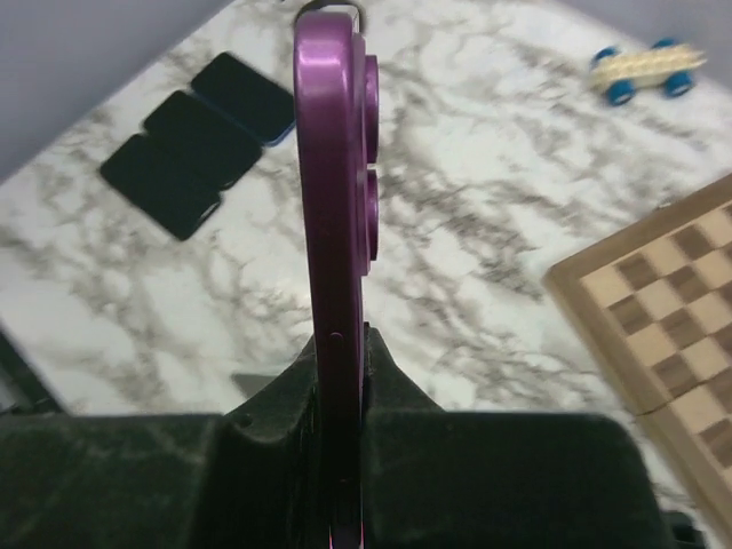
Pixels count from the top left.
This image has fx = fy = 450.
<question>Is the spot at 189,188 set back farther from the camera than the spot at 453,398? (yes/no)</question>
<answer>yes</answer>
<question>Is the spot at 508,64 set back farther from the camera than the spot at 379,271? (yes/no)</question>
<answer>yes</answer>
<question>How far does the spot at 273,176 sit from the spot at 453,398 (inches)? Round it. Number only.</question>
<answer>12</answer>
<question>How far does the spot at 273,176 lie from the point of view of this shot (inches)? Round it. Number only.</question>
<answer>19</answer>
<question>How far from the camera would you say the spot at 635,161 is (inches)? Round it. Number only.</question>
<answer>18</answer>
<question>Please estimate how far the spot at 189,188 lies from the spot at 635,161. Use inches. Round it. Number only.</question>
<answer>19</answer>
